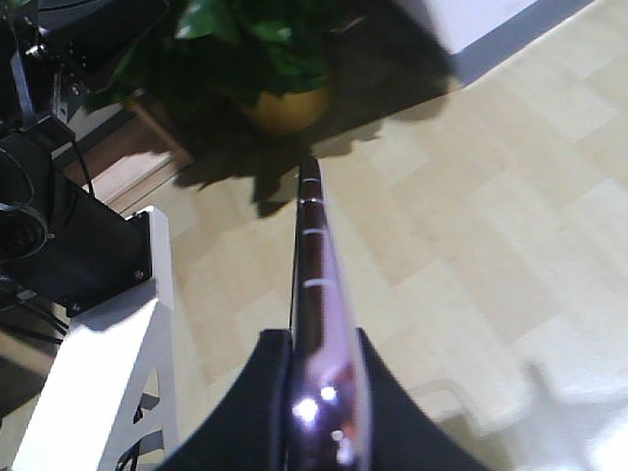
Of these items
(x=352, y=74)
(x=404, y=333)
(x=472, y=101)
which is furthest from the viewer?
(x=352, y=74)

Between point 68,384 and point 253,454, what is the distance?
0.466m

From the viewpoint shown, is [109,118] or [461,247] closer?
[461,247]

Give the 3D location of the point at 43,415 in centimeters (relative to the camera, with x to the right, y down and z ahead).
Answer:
(-22.5, 15.1, 48.7)

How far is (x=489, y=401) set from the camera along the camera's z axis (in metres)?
1.091

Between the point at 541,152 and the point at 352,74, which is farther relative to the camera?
the point at 352,74

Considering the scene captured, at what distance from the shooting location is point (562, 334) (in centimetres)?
109.4

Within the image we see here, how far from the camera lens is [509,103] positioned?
138.0cm

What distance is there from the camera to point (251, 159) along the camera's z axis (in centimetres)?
172.2

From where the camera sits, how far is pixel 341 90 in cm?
170.0

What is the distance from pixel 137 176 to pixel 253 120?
16.89 inches

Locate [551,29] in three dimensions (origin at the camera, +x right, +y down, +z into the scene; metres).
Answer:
(0.593, -0.514, 1.449)

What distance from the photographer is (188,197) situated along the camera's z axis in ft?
5.796

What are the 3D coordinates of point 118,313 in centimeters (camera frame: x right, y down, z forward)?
(-16.5, 6.6, 49.1)

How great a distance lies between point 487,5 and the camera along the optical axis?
1414mm

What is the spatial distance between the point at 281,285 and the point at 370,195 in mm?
319

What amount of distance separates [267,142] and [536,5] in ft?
2.645

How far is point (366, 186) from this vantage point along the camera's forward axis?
58.03 inches

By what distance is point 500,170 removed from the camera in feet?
4.277

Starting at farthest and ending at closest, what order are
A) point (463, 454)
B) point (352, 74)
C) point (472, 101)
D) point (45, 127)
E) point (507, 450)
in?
point (352, 74) → point (472, 101) → point (507, 450) → point (45, 127) → point (463, 454)

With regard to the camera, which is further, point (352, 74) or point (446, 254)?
point (352, 74)

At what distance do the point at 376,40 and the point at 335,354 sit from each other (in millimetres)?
1765

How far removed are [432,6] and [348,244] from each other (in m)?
0.601
